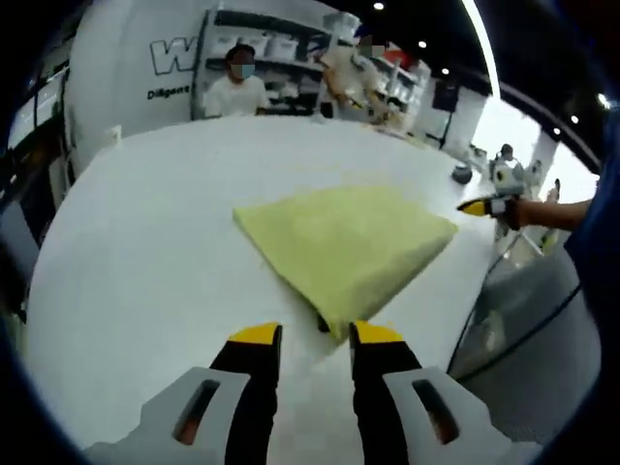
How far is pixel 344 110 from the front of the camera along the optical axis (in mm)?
1374

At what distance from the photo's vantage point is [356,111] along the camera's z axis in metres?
1.43

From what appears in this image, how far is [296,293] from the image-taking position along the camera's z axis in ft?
0.70

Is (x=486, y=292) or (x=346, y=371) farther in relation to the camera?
(x=486, y=292)

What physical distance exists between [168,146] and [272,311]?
0.63 metres

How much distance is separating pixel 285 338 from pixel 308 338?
0.02 metres

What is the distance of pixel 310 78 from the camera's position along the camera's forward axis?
2.45 m

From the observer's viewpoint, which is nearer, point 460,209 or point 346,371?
point 346,371

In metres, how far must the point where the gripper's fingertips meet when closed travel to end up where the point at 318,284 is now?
0.10

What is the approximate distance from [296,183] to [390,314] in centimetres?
29.9

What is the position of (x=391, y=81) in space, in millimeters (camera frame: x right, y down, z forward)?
(1364, -2692, 2723)

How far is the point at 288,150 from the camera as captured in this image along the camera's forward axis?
22.18 inches

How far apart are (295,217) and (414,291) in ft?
0.66

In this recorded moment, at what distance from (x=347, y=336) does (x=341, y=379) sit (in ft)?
0.15

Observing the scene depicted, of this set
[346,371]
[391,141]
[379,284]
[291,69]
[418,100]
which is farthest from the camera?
[418,100]

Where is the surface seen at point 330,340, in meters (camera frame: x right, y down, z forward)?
(0.015, 0.102, 0.178)

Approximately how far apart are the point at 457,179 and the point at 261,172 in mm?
857

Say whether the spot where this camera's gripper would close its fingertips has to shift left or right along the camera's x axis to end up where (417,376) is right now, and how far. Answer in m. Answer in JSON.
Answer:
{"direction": "right", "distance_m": 0.039}

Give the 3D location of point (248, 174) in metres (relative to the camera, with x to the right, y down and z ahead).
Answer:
(-0.138, -0.122, 0.400)

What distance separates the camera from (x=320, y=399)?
0.430 ft

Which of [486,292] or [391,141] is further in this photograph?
[391,141]

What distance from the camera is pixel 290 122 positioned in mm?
965

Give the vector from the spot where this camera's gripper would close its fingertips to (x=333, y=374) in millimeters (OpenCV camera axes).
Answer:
(19, 74, 27)

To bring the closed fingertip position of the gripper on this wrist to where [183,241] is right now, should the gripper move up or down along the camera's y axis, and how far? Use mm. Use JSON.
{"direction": "up", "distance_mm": 40}

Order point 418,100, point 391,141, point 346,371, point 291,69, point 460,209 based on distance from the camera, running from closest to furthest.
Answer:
point 346,371
point 460,209
point 391,141
point 291,69
point 418,100

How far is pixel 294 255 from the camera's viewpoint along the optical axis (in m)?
0.25

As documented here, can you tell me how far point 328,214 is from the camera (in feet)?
1.09
